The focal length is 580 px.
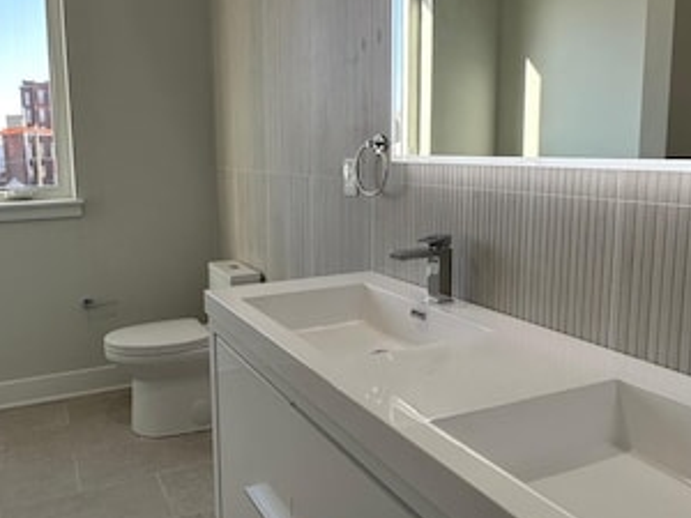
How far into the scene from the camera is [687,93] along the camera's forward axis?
40.6 inches

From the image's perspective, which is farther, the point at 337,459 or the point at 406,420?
the point at 337,459

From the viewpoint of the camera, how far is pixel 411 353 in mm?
1218

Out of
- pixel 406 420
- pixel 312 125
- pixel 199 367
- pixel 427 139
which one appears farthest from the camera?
pixel 199 367

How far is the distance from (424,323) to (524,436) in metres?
0.50

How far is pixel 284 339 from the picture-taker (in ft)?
3.74

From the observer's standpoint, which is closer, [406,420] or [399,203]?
[406,420]

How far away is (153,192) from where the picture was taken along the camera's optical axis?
285 centimetres

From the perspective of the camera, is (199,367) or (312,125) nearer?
(312,125)

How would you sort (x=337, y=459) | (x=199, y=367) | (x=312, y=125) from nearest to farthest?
(x=337, y=459)
(x=312, y=125)
(x=199, y=367)

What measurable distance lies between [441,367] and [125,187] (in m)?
2.19

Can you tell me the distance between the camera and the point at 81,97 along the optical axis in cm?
257

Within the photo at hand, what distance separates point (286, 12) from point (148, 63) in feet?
3.28

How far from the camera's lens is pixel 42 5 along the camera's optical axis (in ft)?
8.12

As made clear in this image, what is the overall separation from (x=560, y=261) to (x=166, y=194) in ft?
7.07

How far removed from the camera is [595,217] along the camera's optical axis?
1.17 m

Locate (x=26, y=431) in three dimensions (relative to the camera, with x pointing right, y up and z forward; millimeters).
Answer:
(-1431, -771, 2433)

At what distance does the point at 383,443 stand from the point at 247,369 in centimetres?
55

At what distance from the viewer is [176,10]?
8.92 ft

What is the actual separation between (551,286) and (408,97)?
607 millimetres

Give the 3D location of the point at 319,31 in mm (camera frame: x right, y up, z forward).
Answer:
(-101, 747, 1875)

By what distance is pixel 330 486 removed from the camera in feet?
3.38

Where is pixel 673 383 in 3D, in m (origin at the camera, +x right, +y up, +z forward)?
(0.47, -0.18, 1.01)
